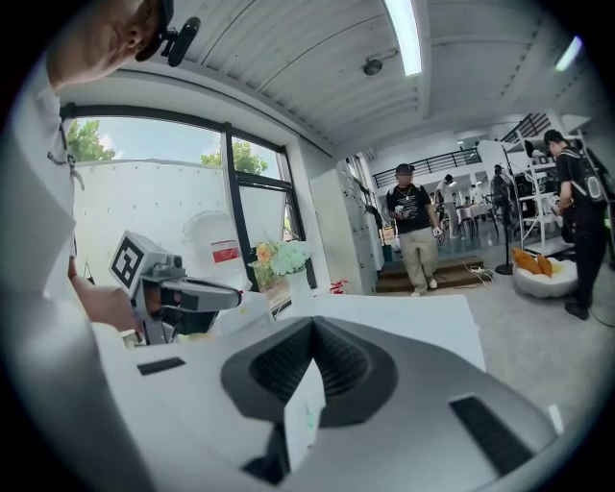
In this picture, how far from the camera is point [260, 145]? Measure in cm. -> The depth is 172.9 centimeters.
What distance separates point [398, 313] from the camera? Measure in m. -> About 0.468 meters.
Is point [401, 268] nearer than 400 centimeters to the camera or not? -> Yes.
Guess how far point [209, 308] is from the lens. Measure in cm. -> Somewhere near 15.4 centimeters.
